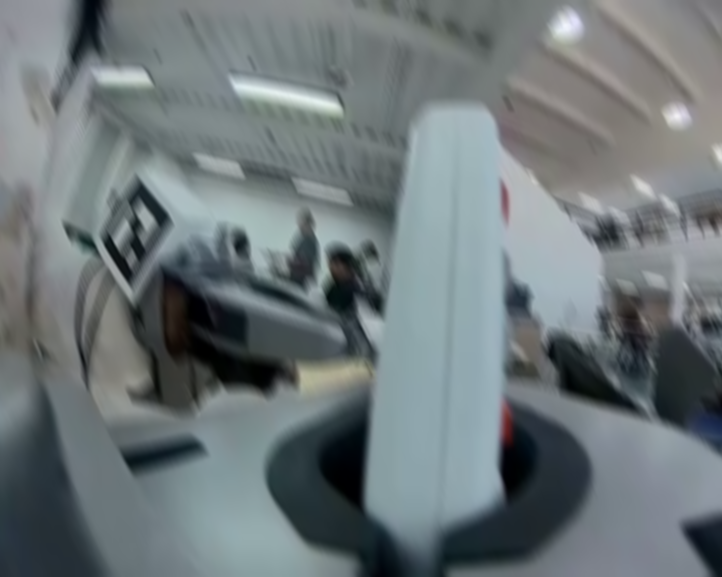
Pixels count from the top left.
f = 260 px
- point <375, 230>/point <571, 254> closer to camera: point <571, 254>
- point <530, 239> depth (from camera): 3.0 metres
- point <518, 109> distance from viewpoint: 3.7 metres
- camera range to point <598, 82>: 2.4 metres
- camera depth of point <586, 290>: 3.3 metres
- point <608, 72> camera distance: 2.2 metres
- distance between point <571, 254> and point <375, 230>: 3.6 metres
